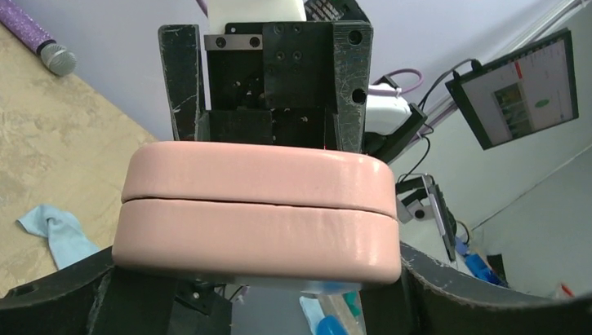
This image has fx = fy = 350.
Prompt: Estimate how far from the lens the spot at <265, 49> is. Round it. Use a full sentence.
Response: From where the picture was taken, the spot at <265, 49> is about 19 centimeters away.

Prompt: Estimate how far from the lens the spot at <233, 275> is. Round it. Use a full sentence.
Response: From where the picture was taken, the spot at <233, 275> is about 8 centimeters away.

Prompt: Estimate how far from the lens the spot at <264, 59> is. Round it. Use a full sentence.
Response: From where the picture was taken, the spot at <264, 59> is about 20 centimeters away.

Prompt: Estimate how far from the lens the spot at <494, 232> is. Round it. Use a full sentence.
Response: From where the picture was taken, the spot at <494, 232> is about 294 centimeters away.

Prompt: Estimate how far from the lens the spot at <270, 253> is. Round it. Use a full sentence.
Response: From where the picture was taken, the spot at <270, 253> is about 7 centimeters away.

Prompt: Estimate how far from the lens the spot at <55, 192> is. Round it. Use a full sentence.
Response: From where the picture was taken, the spot at <55, 192> is about 46 centimeters away.

